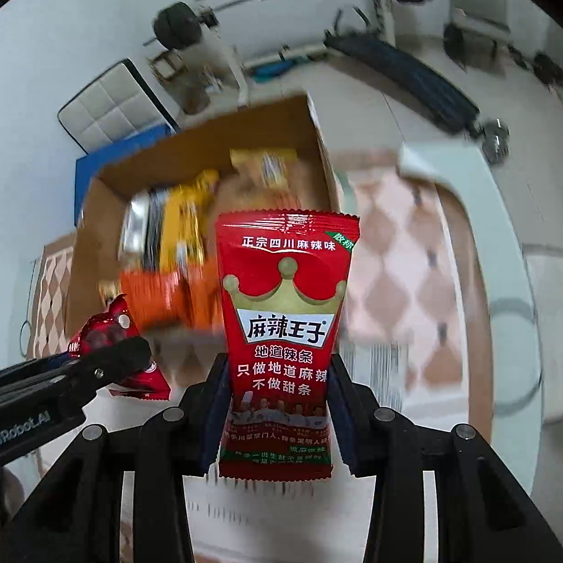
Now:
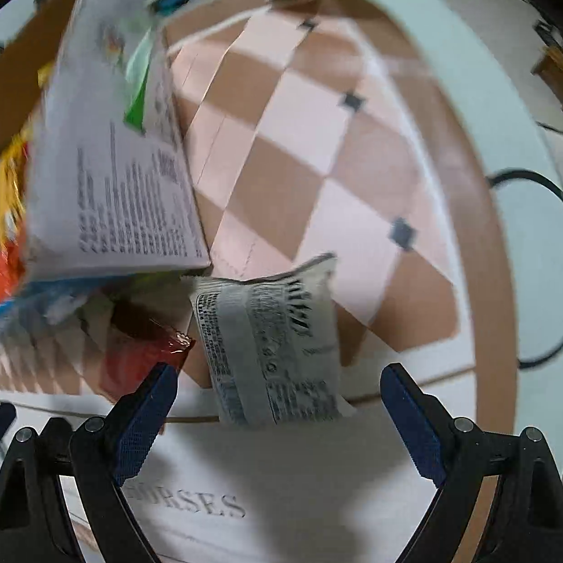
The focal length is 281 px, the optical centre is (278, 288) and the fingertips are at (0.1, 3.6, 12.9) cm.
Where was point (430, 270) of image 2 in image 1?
[452, 354]
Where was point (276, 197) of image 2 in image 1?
[386, 303]
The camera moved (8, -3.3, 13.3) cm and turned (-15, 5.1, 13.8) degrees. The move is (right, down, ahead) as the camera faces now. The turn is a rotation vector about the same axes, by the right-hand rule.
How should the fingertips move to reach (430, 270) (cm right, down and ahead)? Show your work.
In image 1: (452, 354)
Lens distortion: too large to triangulate
Depth ≈ 12.7 cm
Right of the camera ≈ 7.7 cm
Down from the camera ≈ -0.9 cm
From the fingertips = (right, down, depth) - fingertips = (7.7, -0.9, 12.7) - (0.1, 3.6, 12.9) = (7.6, -4.5, -0.2) cm
Would closing now pinch that exact spot? no
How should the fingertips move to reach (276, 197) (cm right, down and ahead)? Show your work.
In image 1: (386, 303)
Lens distortion: too large to triangulate
Depth ≈ 14.3 cm
Right of the camera ≈ -0.1 cm
Down from the camera ≈ -4.8 cm
From the fingertips = (right, down, depth) - fingertips = (-0.1, -4.8, 14.3) - (0.1, 3.6, 12.9) = (-0.2, -8.4, 1.4) cm
Would closing now pinch that exact spot? no
